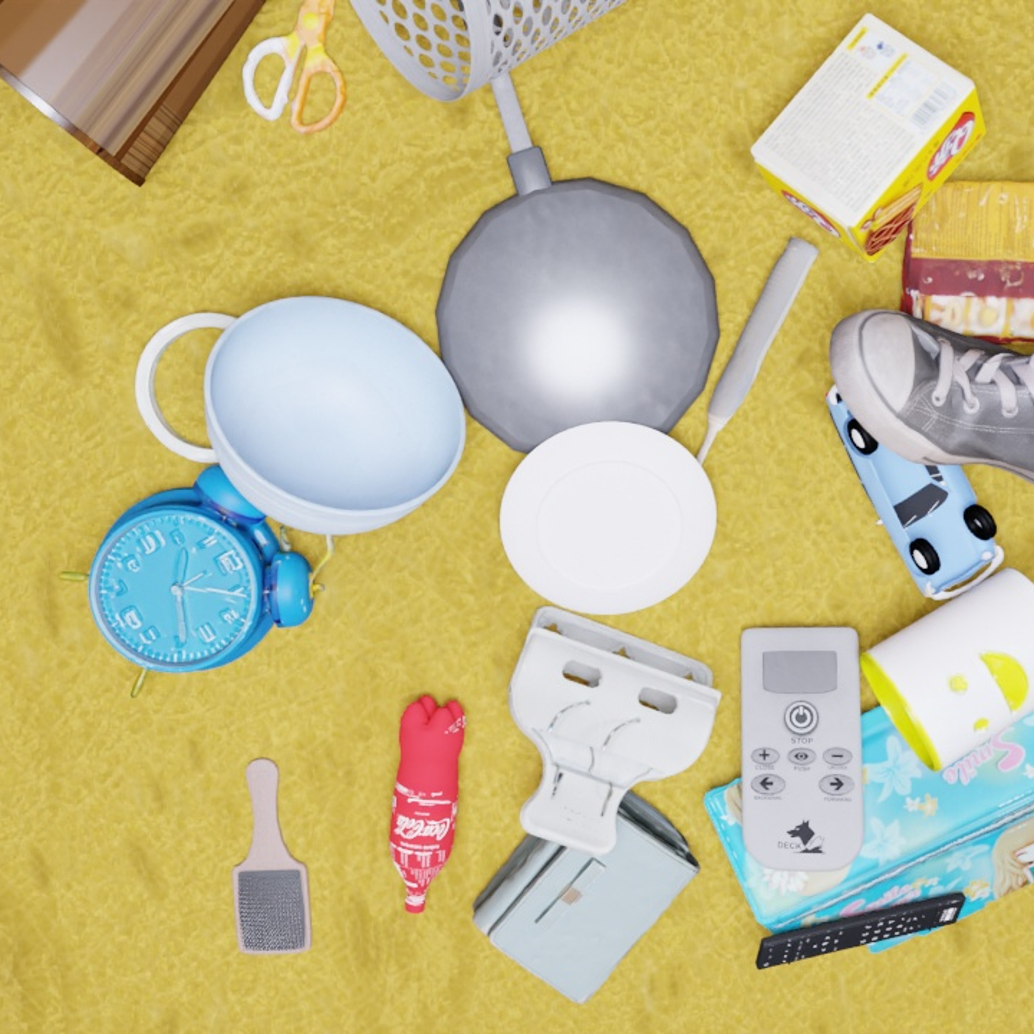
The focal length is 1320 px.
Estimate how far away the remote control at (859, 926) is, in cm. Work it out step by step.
Edge pixels: (757, 954), (963, 905)
Actual size across the view ≈ 13.5 cm
Size in the image = √((963 - 757)² + (954 - 905)²) = 212 px
Depth = focal length · actual size / size in the image = 1320 · 13.5 / 212 = 84.1 cm
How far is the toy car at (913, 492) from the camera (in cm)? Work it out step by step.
Edge pixels: (833, 390), (953, 597)
Actual size across the view ≈ 14.8 cm
Size in the image = √((953 - 833)² + (597 - 390)²) = 239 px
Depth = focal length · actual size / size in the image = 1320 · 14.8 / 239 = 81.7 cm
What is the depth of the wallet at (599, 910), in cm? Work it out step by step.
Edge pixels: (651, 805), (518, 964)
Actual size across the view ≈ 13.6 cm
Size in the image = √((651 - 518)² + (964 - 805)²) = 207 px
Depth = focal length · actual size / size in the image = 1320 · 13.6 / 207 = 86.7 cm
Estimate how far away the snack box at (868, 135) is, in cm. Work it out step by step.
Edge pixels: (936, 57), (803, 214)
Actual size across the view ≈ 12.0 cm
Size in the image = √((936 - 803)² + (214 - 57)²) = 206 px
Depth = focal length · actual size / size in the image = 1320 · 12.0 / 206 = 76.9 cm
